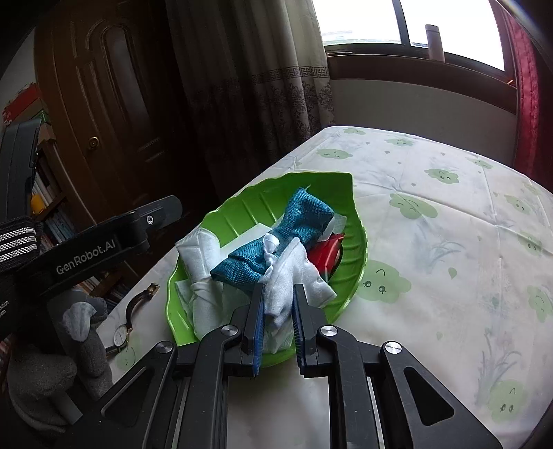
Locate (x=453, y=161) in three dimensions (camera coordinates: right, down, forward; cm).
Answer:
(33.6, -14.0, 28.2)

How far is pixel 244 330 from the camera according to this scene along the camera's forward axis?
7.7 cm

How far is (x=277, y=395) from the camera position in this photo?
0.418 ft

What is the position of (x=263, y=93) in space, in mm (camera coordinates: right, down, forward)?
(-59, -624, 794)

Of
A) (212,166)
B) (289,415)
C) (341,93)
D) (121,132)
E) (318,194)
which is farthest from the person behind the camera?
(212,166)

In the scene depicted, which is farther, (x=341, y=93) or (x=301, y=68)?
(x=341, y=93)

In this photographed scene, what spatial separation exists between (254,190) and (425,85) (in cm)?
78.9

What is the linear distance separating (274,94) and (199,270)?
32.93 inches

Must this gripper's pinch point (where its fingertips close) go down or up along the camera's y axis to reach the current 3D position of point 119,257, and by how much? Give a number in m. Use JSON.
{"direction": "up", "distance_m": 0.026}

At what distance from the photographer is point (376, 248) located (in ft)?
0.67

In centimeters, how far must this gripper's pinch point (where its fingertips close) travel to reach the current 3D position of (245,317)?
4.5

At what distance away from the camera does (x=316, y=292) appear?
0.416 feet

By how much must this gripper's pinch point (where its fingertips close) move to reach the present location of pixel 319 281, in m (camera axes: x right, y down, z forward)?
(0.025, -0.007, 0.000)

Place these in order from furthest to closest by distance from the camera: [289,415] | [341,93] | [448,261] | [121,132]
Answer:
[121,132] → [341,93] → [448,261] → [289,415]

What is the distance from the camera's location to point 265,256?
131mm

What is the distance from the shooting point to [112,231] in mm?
78

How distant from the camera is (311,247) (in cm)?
16.0

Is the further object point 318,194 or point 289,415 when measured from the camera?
point 318,194

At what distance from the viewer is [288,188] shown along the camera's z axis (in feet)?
0.87

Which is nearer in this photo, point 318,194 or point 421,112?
point 318,194

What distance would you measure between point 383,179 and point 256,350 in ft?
0.98

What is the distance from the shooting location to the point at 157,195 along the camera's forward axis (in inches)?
43.75

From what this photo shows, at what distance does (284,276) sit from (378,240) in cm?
14.2

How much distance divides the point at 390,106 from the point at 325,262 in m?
0.83

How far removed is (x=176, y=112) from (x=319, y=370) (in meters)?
1.35

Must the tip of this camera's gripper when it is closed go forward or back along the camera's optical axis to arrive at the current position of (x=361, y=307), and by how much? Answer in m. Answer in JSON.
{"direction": "forward", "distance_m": 0.036}

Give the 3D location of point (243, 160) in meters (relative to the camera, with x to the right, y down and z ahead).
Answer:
(-0.178, -0.395, 1.079)
